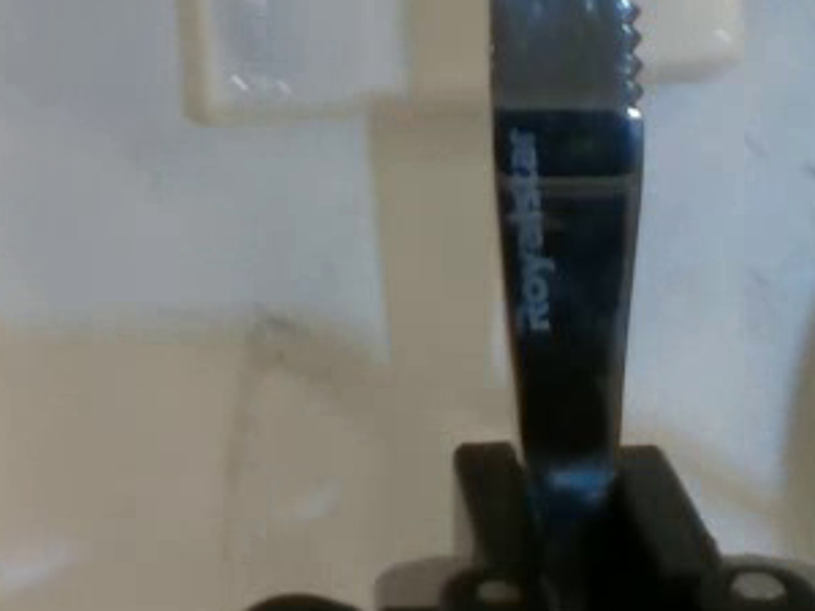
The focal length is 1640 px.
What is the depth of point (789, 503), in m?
0.234
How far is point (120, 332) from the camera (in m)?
0.245
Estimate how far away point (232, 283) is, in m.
0.243
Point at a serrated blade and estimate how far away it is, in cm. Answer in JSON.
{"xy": [566, 93], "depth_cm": 16.0}
